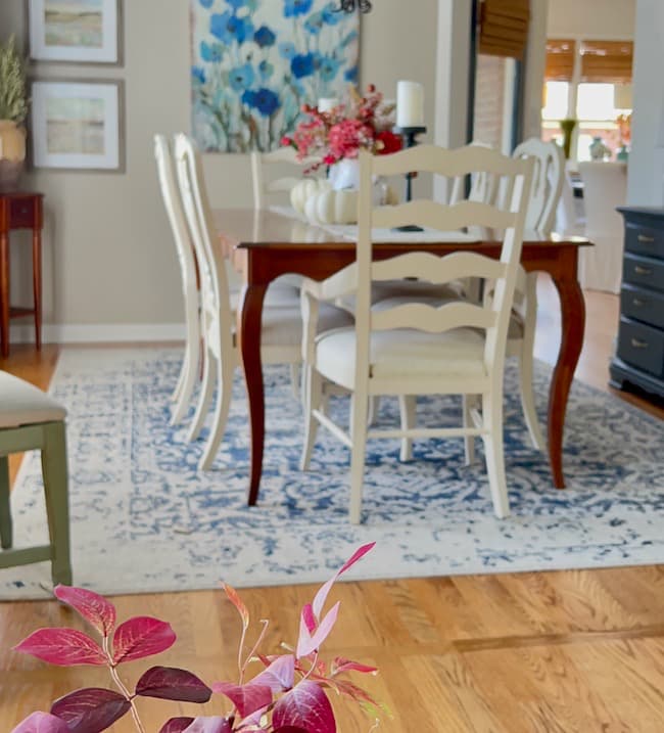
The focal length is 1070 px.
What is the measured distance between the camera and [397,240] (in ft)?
9.75

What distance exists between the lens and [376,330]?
2.97 meters

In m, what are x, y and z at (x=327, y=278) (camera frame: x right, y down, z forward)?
(-0.01, -0.25, 2.98)

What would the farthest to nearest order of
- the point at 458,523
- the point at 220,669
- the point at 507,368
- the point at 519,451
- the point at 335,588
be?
the point at 507,368
the point at 519,451
the point at 458,523
the point at 335,588
the point at 220,669

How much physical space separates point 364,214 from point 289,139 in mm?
1340

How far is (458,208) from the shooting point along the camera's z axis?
274 centimetres

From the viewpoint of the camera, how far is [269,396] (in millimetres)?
4520

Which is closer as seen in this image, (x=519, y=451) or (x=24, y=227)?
(x=519, y=451)

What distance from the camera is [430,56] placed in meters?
6.01

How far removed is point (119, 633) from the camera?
493 millimetres

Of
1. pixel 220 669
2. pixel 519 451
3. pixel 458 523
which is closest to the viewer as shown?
pixel 220 669

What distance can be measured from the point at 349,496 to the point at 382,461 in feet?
1.57

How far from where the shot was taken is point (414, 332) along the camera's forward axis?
308cm

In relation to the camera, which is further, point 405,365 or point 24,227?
point 24,227

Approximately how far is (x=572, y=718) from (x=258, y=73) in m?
4.53

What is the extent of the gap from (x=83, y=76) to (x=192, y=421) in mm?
2542

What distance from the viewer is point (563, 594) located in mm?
2441

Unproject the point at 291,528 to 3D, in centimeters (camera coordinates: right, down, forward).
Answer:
(-11, 43, 284)

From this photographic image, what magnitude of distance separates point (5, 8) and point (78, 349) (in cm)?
179

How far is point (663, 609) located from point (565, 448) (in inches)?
52.7

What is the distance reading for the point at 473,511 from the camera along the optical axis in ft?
9.83

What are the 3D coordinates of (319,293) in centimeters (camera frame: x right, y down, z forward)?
(-4, -21, 304)

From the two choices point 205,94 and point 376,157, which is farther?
point 205,94
